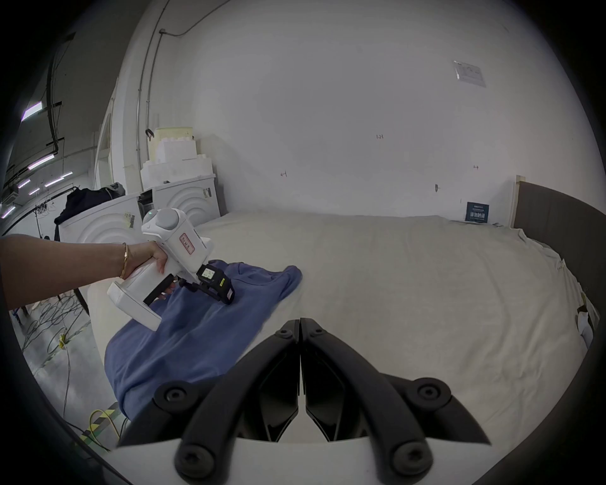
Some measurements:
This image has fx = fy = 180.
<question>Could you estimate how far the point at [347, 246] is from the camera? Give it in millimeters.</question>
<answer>~599 mm</answer>
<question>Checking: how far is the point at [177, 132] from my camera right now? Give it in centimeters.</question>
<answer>~106.0 cm</answer>
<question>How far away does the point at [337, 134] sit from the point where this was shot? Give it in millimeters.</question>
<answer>~932 mm</answer>
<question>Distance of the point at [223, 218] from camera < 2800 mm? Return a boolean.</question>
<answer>true</answer>
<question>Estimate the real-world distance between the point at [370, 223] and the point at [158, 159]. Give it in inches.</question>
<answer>~56.5 in</answer>
